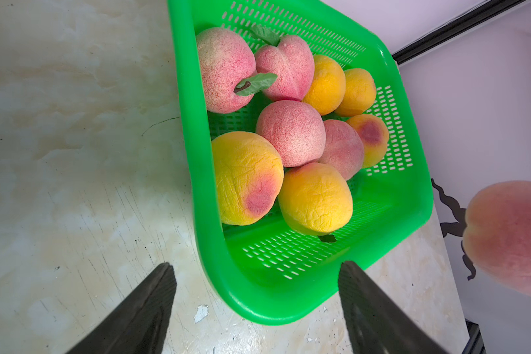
Find the left/right offset of the basket at [272, 268] relative to the tips of the gripper. Report lengths in mm.
15 mm right
depth of the basket at [272, 268]
Report lengths in mm.
171 mm
